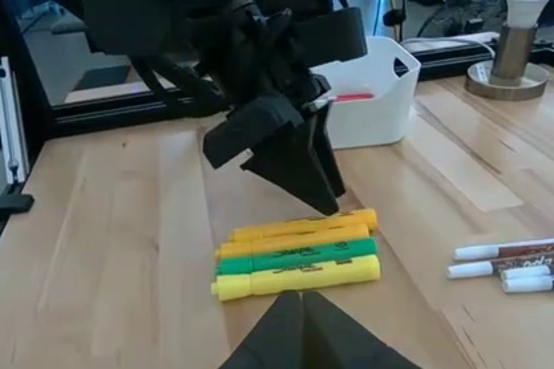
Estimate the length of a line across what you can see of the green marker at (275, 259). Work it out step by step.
True size ~ 12.0 cm
Opposite edges: (216, 268), (377, 245)
Apparent size = sqrt((377 - 216)**2 + (268 - 245)**2) = 163 px
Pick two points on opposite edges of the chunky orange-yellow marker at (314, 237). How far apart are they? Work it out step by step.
True size ~ 12.0 cm
Opposite edges: (215, 252), (369, 230)
Apparent size = sqrt((369 - 215)**2 + (252 - 230)**2) = 156 px
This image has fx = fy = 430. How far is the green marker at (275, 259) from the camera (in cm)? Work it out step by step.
Distance = focal length * true size / apparent size = 430 * 12.0 / 163 = 31.7 cm
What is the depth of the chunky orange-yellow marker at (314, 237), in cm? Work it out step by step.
Distance = focal length * true size / apparent size = 430 * 12.0 / 156 = 33.1 cm
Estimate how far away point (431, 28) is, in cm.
256.3
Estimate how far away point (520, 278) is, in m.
0.295
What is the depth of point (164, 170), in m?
0.472
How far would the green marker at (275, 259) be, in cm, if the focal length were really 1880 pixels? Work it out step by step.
Distance = focal length * true size / apparent size = 1880 * 12.0 / 163 = 138.4 cm
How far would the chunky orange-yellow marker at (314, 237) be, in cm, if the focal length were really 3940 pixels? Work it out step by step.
Distance = focal length * true size / apparent size = 3940 * 12.0 / 156 = 303.1 cm
